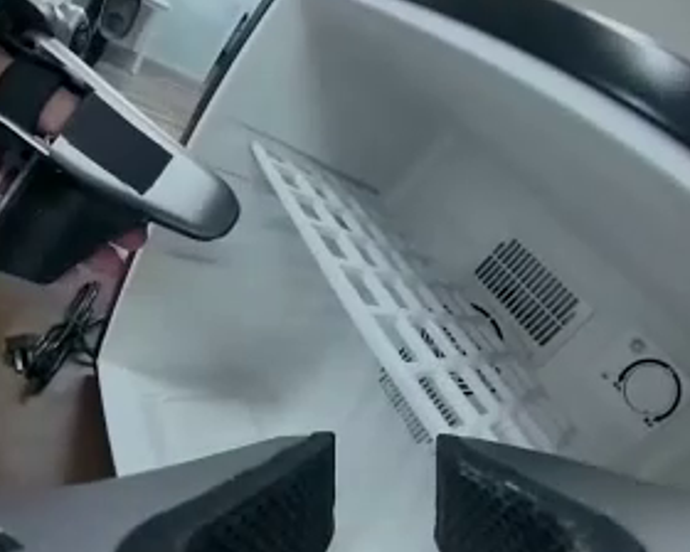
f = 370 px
how far is the dial near 654,388 from point 494,476 in real life
Use inches. Reply in plain English. About 8.5 inches, straight-line.
Quick one: depth of point 385,23 (inches)? Reply in plain English. Point 385,23 sits about 5.8 inches away.
how far away is the dial near 654,388 from the camera in this shot
Use inches. Reply in plain English. Its depth is about 7.9 inches.
Which one is less deep in the scene, point 326,506 or point 255,309? Reply in plain English. Point 326,506, I think.
Report the point-to-point distance between point 466,193 and point 255,309. Use inches. Reply in plain English. 10.0 inches
How far from the camera would you say point 494,476 is (inches)? Reply in plain English. 3.2 inches, roughly.
From the camera, how far is point 331,107 (inches)? Reply in plain English. Depth: 10.9 inches.
